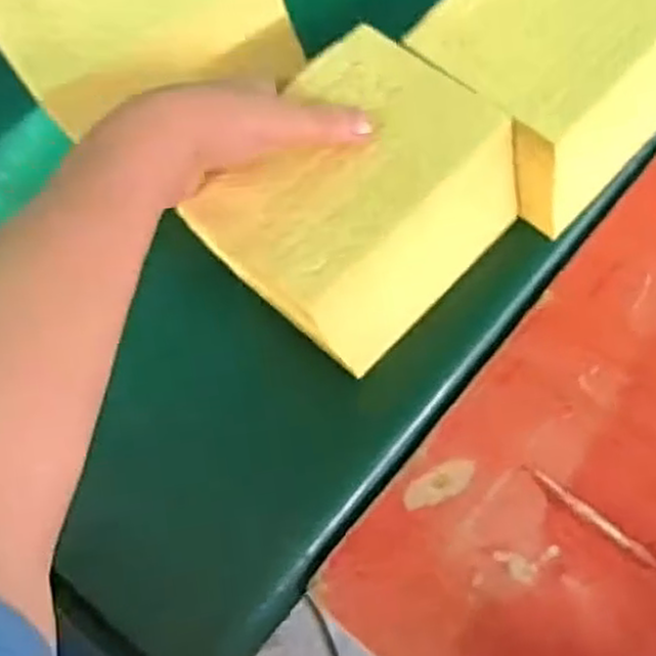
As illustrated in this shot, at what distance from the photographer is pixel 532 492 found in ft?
1.491

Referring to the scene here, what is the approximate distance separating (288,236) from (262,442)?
0.163 metres

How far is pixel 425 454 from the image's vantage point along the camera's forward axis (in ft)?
1.585

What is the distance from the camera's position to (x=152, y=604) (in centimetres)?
47.8

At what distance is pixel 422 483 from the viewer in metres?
0.471

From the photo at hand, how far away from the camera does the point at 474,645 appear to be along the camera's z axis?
42.3 centimetres

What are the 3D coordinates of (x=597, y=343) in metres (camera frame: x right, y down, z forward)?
(0.177, 0.011, 0.483)

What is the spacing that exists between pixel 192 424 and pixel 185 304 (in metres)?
0.077

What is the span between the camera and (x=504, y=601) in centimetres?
43.1

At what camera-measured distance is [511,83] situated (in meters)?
0.446

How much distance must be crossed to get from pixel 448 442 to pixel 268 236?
170 mm

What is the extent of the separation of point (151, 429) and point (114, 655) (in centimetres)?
13.1

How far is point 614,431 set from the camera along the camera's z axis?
1.505 feet

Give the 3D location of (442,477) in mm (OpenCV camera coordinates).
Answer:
(73, 94, 472)

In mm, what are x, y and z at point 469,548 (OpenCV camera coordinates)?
(85, 132, 445)

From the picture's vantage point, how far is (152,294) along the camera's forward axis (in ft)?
1.656

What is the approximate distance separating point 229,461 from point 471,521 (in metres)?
0.166

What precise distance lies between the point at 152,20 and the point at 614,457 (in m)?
0.397
